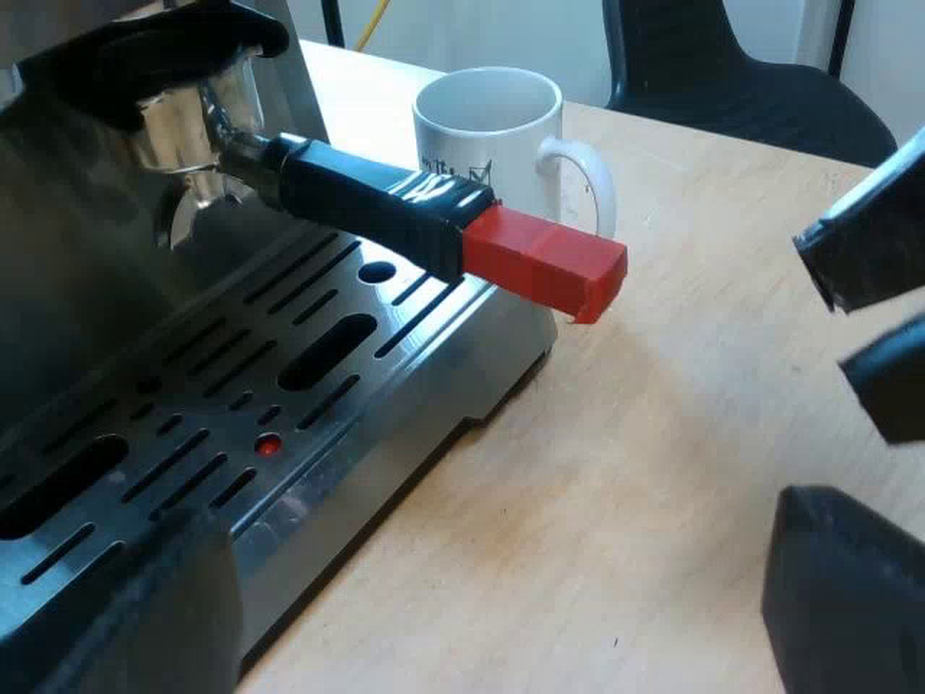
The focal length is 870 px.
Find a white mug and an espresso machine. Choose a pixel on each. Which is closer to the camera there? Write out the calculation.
White mug: at (473, 138), depth ≈ 44.5 cm
Espresso machine: at (229, 357), depth ≈ 38.1 cm
Depths: 38.1 < 44.5
Closer: espresso machine
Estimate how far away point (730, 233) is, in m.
0.531
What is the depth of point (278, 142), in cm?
29.9
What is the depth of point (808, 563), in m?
0.106
